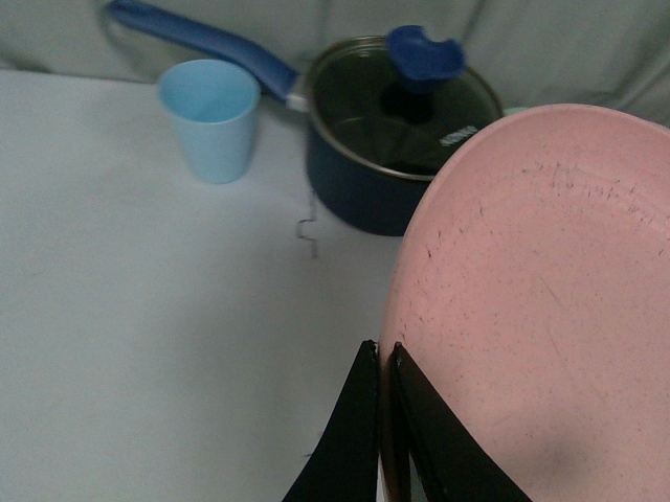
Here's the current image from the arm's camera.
Question: What's the depth of the spot at [570, 23] in this frame? Measure in millimeters. Use a full sentence.
Answer: The range from the camera to the spot at [570, 23] is 369 millimetres.

Question: How far is the spot at [204, 81] from me, looking through this camera? Measure in millimeters. Tell me briefly.
Answer: The depth of the spot at [204, 81] is 350 millimetres.

Question: Please determine how far apart the spot at [336, 316] and the spot at [613, 302] are. Measure in millimeters. Use a full sentence.
Answer: In the real scene, the spot at [336, 316] and the spot at [613, 302] are separated by 211 millimetres, point to point.

Question: The spot at [613, 302] and the spot at [307, 37]: which of them is farther from the lens? Use a full sentence.
Answer: In this photo, of the spot at [613, 302] and the spot at [307, 37], the more distant one is the spot at [307, 37].

Question: How far from the camera would you say the spot at [365, 37] is? Measure in millimeters. Use a full sentence.
Answer: Along the camera's viewing axis, the spot at [365, 37] is 370 millimetres out.

Question: Tell me how far it is between the spot at [509, 59] and the spot at [365, 37]. Measure in millimeters. Use a full sentence.
Answer: The spot at [365, 37] lies at a distance from the spot at [509, 59] of about 145 millimetres.

Question: I need to know which of the spot at [336, 316] and the spot at [509, 59] is farther from the camera. Use a full sentence.
Answer: Between the spot at [336, 316] and the spot at [509, 59], the one lying at greater depth is the spot at [509, 59].

